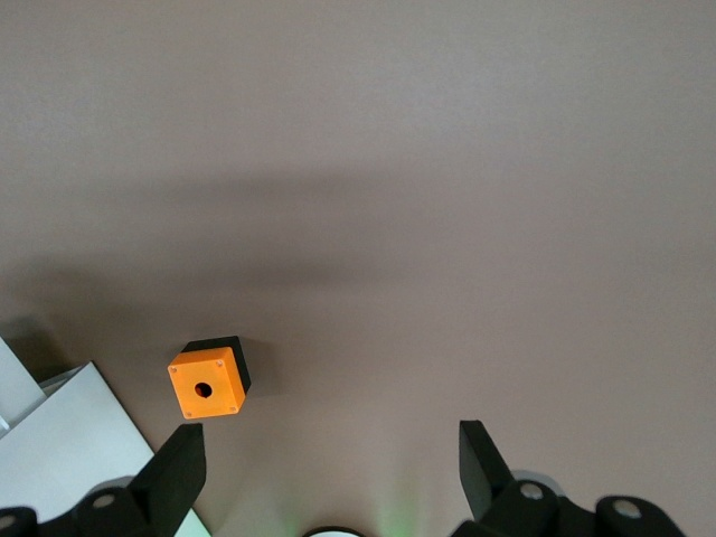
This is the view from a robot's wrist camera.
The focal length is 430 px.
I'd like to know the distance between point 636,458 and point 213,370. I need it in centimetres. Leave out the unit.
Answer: 60.3
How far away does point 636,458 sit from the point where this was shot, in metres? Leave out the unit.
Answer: 0.619
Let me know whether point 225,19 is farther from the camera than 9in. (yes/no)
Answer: Yes
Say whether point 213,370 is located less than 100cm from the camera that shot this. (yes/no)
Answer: Yes
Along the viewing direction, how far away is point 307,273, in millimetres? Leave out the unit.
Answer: 546
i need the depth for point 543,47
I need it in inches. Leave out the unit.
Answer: 17.9
